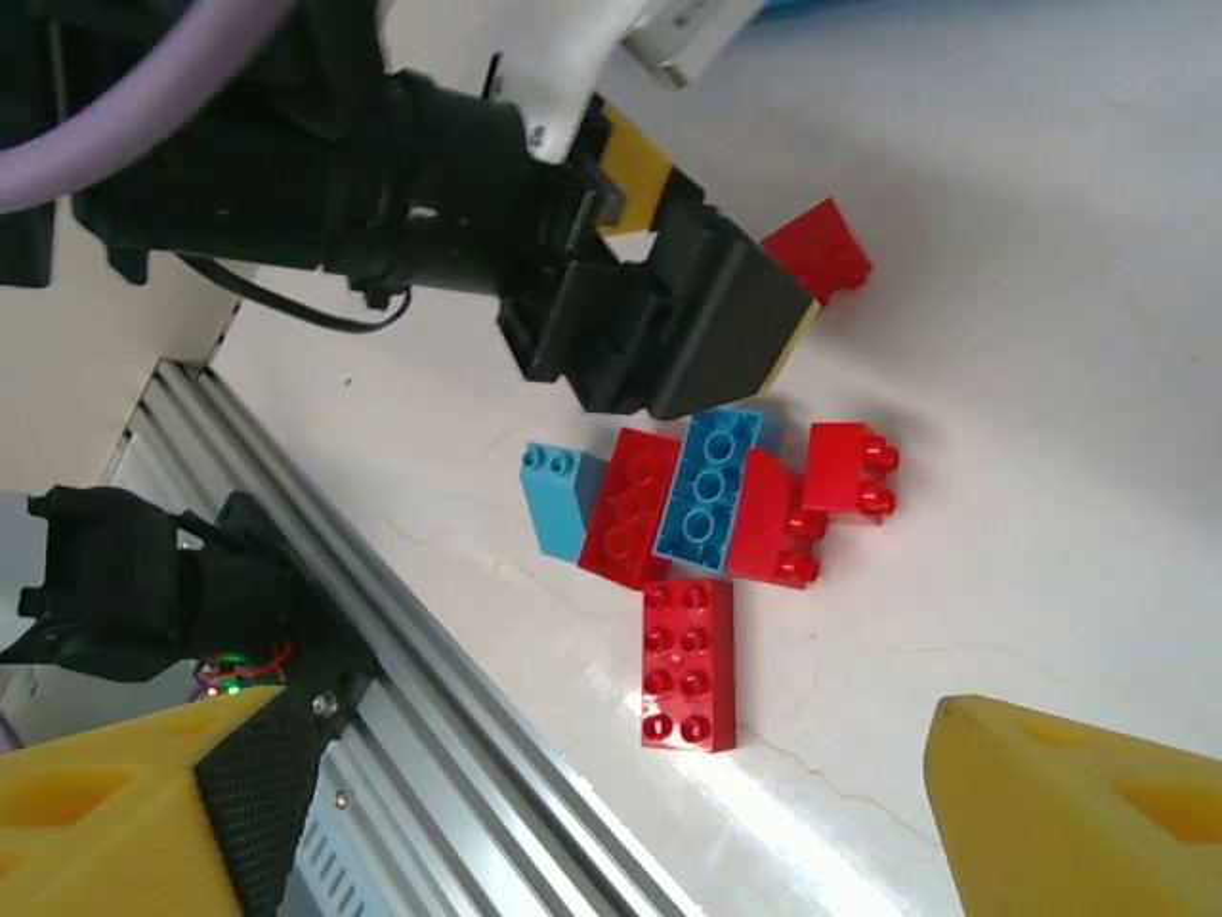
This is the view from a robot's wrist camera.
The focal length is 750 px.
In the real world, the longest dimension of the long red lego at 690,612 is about 61 millimetres.
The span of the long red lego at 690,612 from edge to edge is 35 millimetres.
